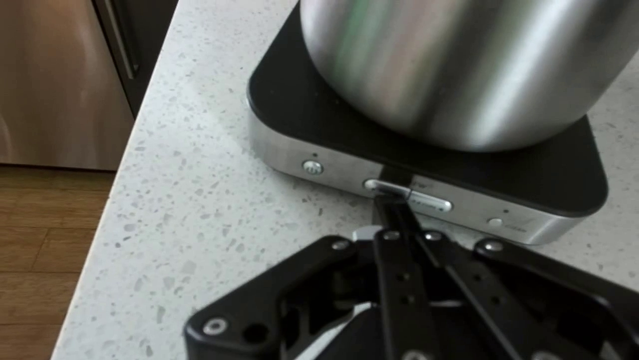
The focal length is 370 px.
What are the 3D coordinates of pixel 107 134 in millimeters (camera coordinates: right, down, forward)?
(-580, -128, 990)

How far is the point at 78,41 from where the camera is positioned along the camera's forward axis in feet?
2.485

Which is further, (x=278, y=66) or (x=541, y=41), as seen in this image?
(x=278, y=66)

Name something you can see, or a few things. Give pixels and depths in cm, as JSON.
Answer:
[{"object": "power button", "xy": [313, 167], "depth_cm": 16.7}]

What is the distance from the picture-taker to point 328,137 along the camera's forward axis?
0.159 metres

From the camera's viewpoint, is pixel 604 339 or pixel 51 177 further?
pixel 51 177

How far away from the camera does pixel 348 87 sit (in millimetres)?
164

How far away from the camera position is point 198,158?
187 mm

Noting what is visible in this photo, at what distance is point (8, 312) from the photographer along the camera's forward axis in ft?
3.039

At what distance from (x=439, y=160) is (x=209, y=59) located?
0.520 ft

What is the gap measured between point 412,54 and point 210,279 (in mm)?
120

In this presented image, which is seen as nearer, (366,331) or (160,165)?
(366,331)

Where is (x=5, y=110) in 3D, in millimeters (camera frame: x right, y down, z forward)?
(-783, -176, 905)

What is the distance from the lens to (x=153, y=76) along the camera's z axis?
0.714 ft

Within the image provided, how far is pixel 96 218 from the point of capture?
1111mm

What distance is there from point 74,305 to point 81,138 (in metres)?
1.044

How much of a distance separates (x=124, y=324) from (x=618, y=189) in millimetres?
271

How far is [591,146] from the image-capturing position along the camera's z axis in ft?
0.594
